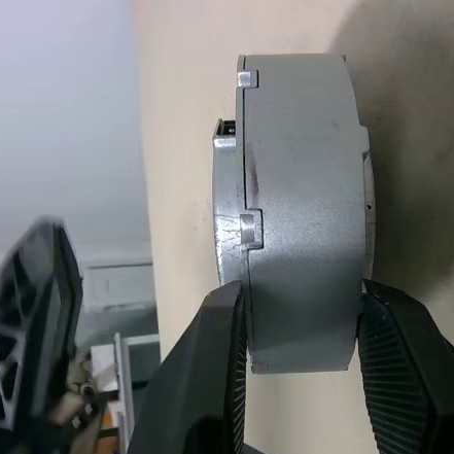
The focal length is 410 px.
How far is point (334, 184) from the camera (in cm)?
8.5
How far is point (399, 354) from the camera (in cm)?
7.0
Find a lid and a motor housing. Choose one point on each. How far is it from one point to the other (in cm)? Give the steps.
Lid: at (299, 207), depth ≈ 8.5 cm
Motor housing: at (230, 185), depth ≈ 9.1 cm
Difference across the image ≈ 1.6 cm
Depth difference = 9.1 - 8.5 = 0.6 cm
Total distance = √(difference across the image² + depth difference²) = √(1.6² + 0.6²) = 1.7 cm
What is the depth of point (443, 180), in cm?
10.7
